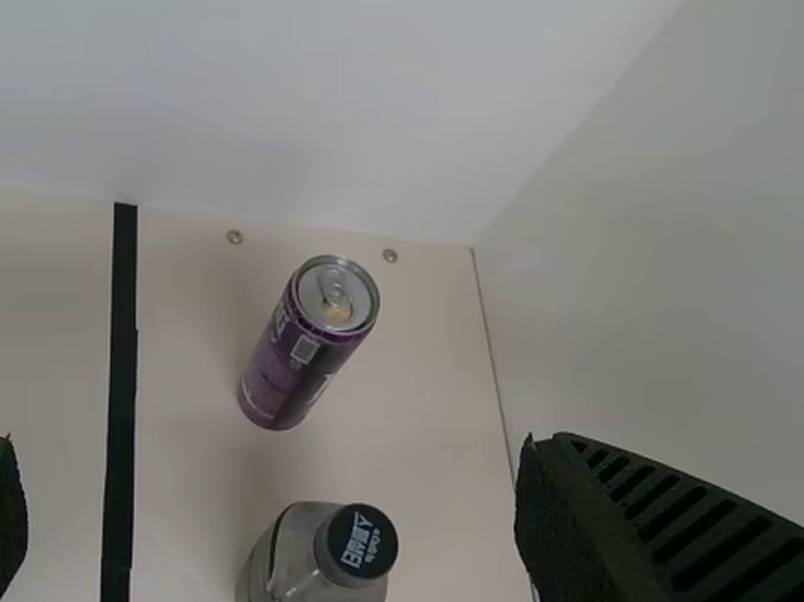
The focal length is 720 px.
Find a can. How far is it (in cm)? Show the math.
Pixel: (327, 309)
Opposite edges: (269, 325), (344, 363)
Apparent size = √((344 − 269)² + (363 − 325)²) = 84 px
True size ≈ 5.2 cm
Depth = focal length × true size ÷ apparent size = 720 × 5.2 ÷ 84 = 44.6 cm
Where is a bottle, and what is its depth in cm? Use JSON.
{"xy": [318, 566], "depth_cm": 35.7}
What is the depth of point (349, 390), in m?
0.58
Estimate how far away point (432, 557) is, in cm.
54.5
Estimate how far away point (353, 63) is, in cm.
47.7
